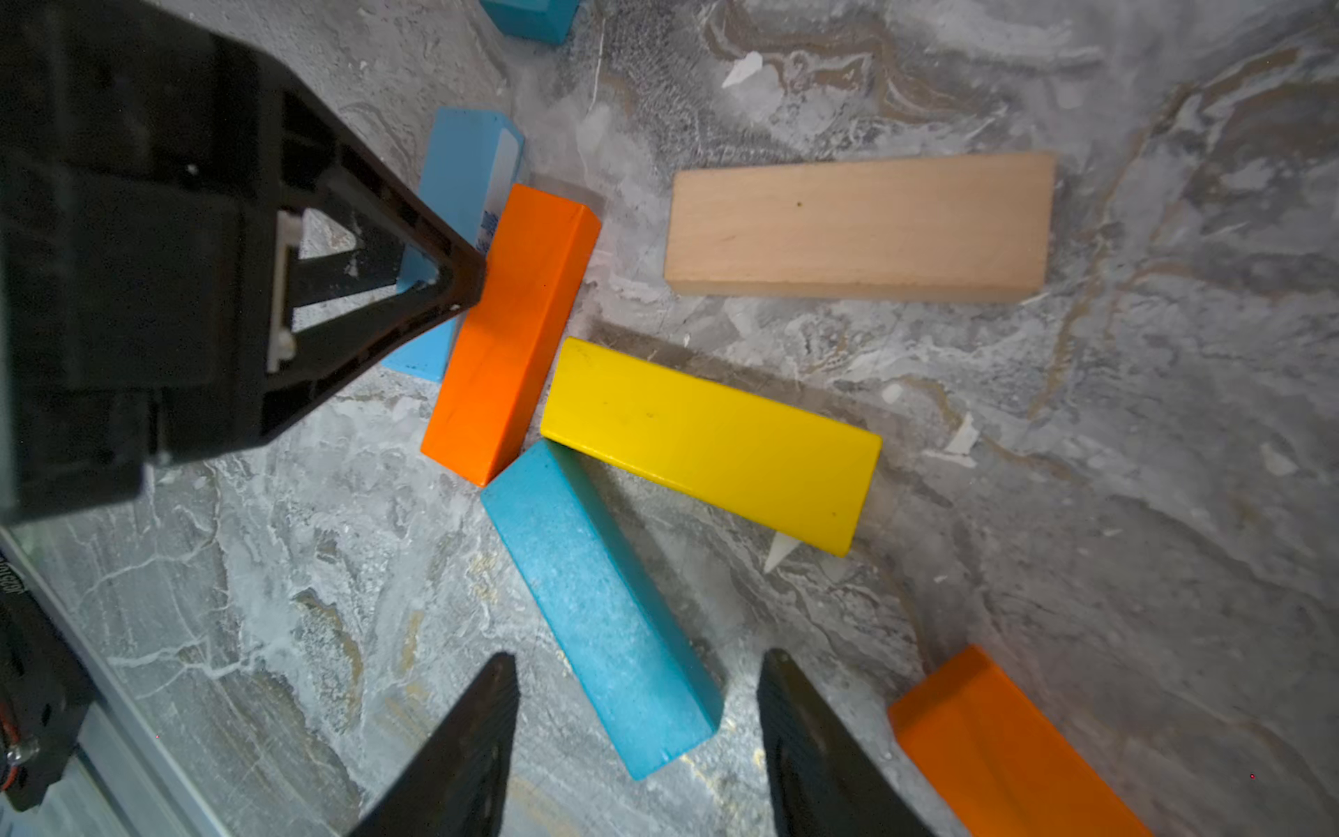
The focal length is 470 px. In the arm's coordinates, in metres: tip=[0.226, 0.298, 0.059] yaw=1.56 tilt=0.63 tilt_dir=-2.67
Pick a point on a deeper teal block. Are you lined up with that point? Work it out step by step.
Deeper teal block: pixel (653, 692)
Spot straight below the gripper: (697, 609)
Error right in the image ≈ -0.009 m
Error up in the image ≈ -0.018 m
Image right, in the arm's axes = (cos(yaw), sin(yaw)) = (cos(1.56), sin(1.56)) = (0.011, 1.000)
Image up, in the arm's axes = (-sin(yaw), cos(yaw)) = (-1.000, 0.011)
Move = error right × image right + error up × image up = -0.009 × (0.011, 1.000) + (-0.018) × (-1.000, 0.011) = (0.018, -0.009) m
Goal = tip + move = (0.226, 0.298) + (0.018, -0.009) = (0.244, 0.289) m
Distance to move = √(0.018² + (-0.009)²) = 0.02012 m
Lined up (within 0.02 m)? 0.02012 ≥ 0.02, so no
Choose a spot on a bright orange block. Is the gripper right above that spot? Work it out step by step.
Bright orange block: pixel (546, 236)
Spot straight below the gripper: (697, 609)
Error right in the image ≈ -0.044 m
Error up in the image ≈ 0.107 m
Image right, in the arm's axes = (cos(yaw), sin(yaw)) = (cos(1.56), sin(1.56)) = (0.011, 1.000)
Image up, in the arm's axes = (-sin(yaw), cos(yaw)) = (-1.000, 0.011)
Move = error right × image right + error up × image up = -0.044 × (0.011, 1.000) + 0.107 × (-1.000, 0.011) = (-0.107, -0.043) m
Goal = tip + move = (0.226, 0.298) + (-0.107, -0.043) = (0.119, 0.255) m
Distance to move = √((-0.107)² + (-0.043)²) = 0.115 m
Lined up (within 0.02 m)? 0.115 ≥ 0.02, so no
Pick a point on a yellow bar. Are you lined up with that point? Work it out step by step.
Yellow bar: pixel (760, 457)
Spot straight below the gripper: (697, 609)
Error right in the image ≈ 0.021 m
Error up in the image ≈ 0.042 m
Image right, in the arm's axes = (cos(yaw), sin(yaw)) = (cos(1.56), sin(1.56)) = (0.011, 1.000)
Image up, in the arm's axes = (-sin(yaw), cos(yaw)) = (-1.000, 0.011)
Move = error right × image right + error up × image up = 0.021 × (0.011, 1.000) + 0.042 × (-1.000, 0.011) = (-0.042, 0.021) m
Goal = tip + move = (0.226, 0.298) + (-0.042, 0.021) = (0.184, 0.319) m
Distance to move = √((-0.042)² + 0.021²) = 0.047 m
Lined up (within 0.02 m)? 0.047 ≥ 0.02, so no
